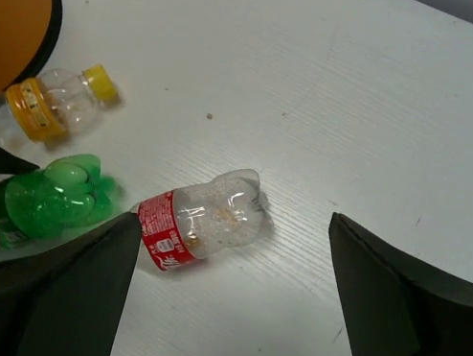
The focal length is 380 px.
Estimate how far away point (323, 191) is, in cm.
33.7
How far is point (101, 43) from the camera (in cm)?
40.3
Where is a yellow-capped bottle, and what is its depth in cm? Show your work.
Position in the image: (55, 105)
Opposite edges: (32, 78), (55, 138)
Size in the image = sqrt((55 - 32)^2 + (138 - 78)^2) = 64 px
Actual size ≈ 5.7 cm
Depth = focal length * actual size / size in the image = 380 * 5.7 / 64 = 33.8 cm
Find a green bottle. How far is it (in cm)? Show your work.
Position in the image: (55, 199)
Opposite edges: (43, 169), (63, 231)
Size in the image = sqrt((63 - 43)^2 + (231 - 169)^2) = 65 px
Actual size ≈ 5.5 cm
Depth = focal length * actual size / size in the image = 380 * 5.5 / 65 = 32.2 cm
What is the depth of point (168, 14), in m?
0.405
